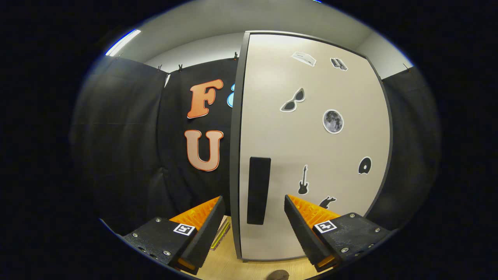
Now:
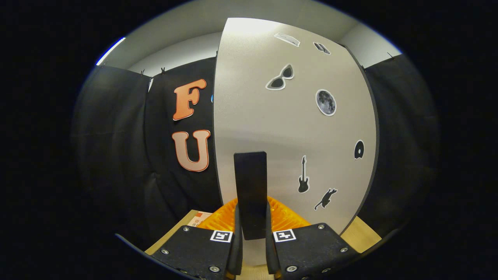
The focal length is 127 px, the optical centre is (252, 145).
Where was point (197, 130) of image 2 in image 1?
[211, 130]
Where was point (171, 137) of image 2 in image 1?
[184, 134]
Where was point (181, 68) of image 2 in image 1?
[199, 67]
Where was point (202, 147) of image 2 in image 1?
[213, 147]
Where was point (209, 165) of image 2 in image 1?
[218, 166]
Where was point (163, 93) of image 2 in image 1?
[179, 90]
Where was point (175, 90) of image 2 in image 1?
[191, 88]
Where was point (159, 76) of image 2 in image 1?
[176, 73]
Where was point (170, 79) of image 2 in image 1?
[188, 76]
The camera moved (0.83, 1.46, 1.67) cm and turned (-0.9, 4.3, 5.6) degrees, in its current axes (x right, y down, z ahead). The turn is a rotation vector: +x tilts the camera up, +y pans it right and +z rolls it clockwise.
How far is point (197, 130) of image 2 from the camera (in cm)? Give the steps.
Same point in image 1: (211, 130)
Lens distortion: small
Corrected for the turn = (211, 130) rotated by (0.9, -4.3, -5.6) degrees = (199, 132)
Shift in x = 199 − 197 = 2 px, too small to triangulate
Depth by eye ≈ 72.1 cm
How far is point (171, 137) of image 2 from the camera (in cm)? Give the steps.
Same point in image 1: (184, 134)
Lens distortion: too large to triangulate
Depth by eye ≈ 74.6 cm
